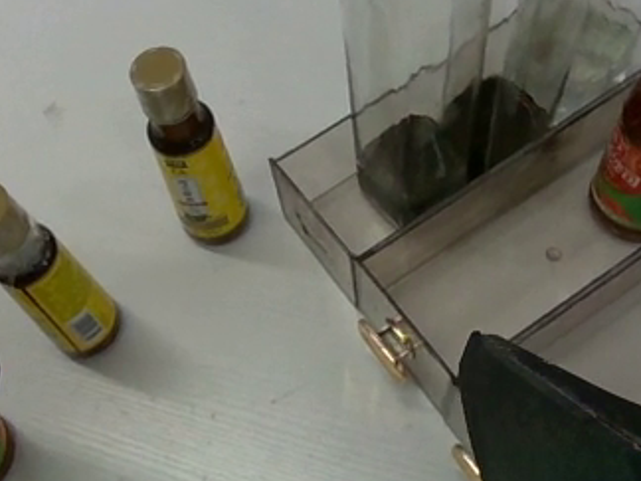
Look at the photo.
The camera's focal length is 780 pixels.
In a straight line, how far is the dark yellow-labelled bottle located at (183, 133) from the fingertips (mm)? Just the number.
258
